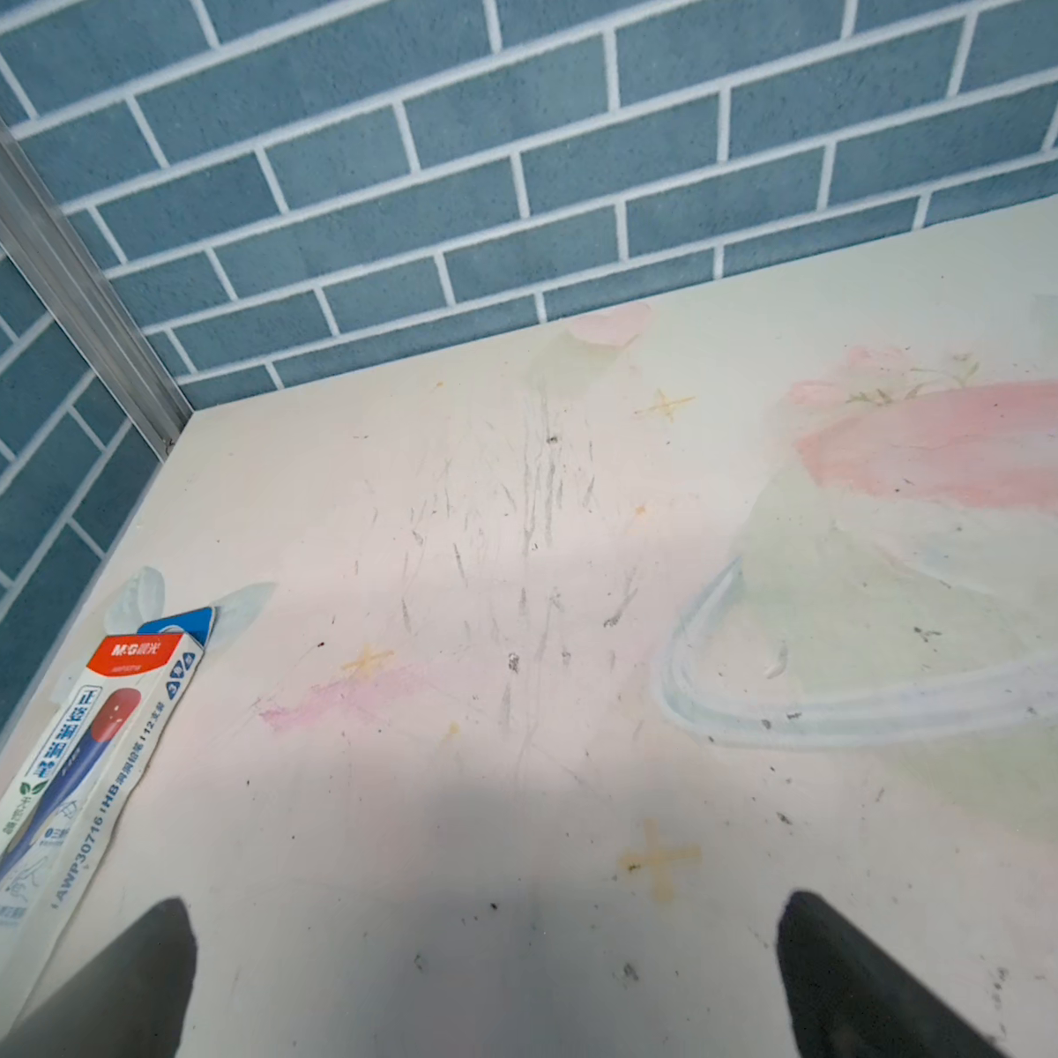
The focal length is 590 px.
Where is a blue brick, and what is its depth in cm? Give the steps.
Position in the image: (541, 93)
Opposite edges: (413, 135), (604, 72)
Size in pixels = sqrt((604 - 413)**2 + (135 - 72)**2) = 201 px
True size ~ 12.0 cm
Distance = focal length * true size / size in pixels = 590 * 12.0 / 201 = 35.2 cm
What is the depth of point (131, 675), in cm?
27.7
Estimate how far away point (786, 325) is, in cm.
33.7
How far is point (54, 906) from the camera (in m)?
0.218
